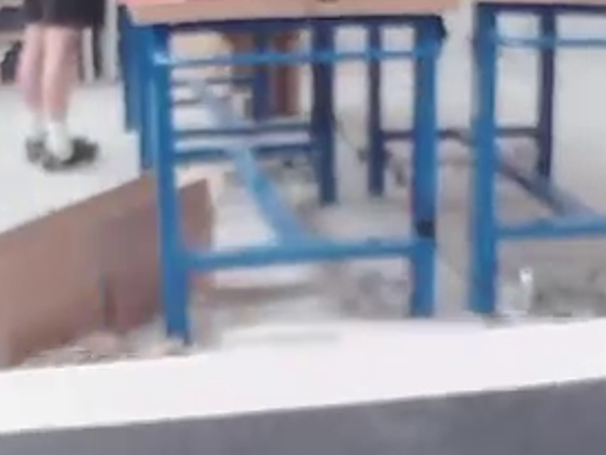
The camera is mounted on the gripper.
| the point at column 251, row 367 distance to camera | 104.6 cm |
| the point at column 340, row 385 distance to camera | 100.8 cm |
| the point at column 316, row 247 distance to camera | 321.2 cm |
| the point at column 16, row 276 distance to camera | 281.1 cm |
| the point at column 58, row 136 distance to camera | 476.1 cm |
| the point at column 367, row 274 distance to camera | 348.1 cm |
